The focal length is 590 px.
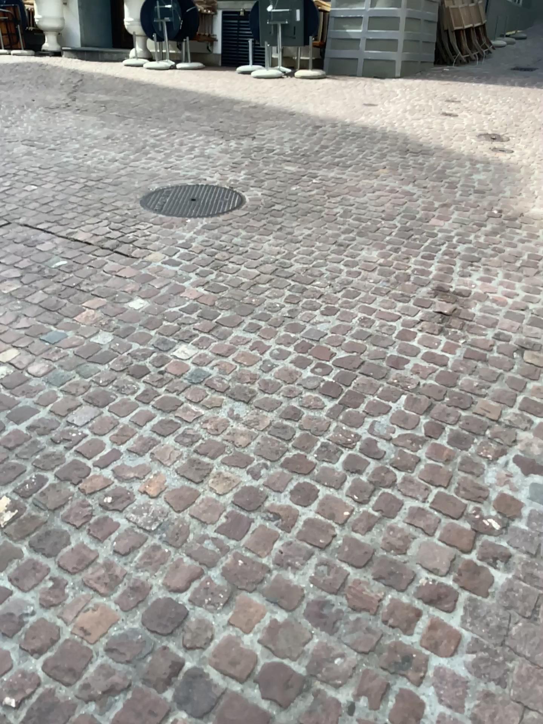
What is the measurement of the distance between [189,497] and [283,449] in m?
0.37

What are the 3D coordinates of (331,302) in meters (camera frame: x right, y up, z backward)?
(0.30, 0.25, -2.92)

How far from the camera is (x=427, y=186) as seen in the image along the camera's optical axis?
4531mm

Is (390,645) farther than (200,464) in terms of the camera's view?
No

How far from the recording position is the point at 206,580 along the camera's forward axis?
62.7 inches

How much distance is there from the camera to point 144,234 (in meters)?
3.59

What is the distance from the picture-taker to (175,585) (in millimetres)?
1579

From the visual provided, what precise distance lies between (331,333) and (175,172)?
258cm

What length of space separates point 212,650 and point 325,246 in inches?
99.7

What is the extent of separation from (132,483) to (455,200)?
3.32 m

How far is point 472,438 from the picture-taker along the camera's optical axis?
82.8 inches

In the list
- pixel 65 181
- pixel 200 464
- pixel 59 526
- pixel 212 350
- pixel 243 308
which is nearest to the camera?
pixel 59 526

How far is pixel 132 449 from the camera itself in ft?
6.63

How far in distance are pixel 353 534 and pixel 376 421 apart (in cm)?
54

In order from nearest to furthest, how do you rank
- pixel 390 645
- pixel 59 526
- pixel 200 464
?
pixel 390 645
pixel 59 526
pixel 200 464

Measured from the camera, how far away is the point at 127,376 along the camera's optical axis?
2.38 m

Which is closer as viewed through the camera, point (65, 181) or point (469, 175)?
point (65, 181)

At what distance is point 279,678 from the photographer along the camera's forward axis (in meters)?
1.37

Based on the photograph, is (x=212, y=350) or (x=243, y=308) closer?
(x=212, y=350)

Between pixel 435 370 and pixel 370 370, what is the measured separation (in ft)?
0.88

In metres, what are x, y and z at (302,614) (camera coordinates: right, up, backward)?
(0.08, -0.66, -1.52)

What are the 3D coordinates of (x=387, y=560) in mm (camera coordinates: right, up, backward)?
(328, -577, -1666)

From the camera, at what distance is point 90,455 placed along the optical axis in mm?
1993
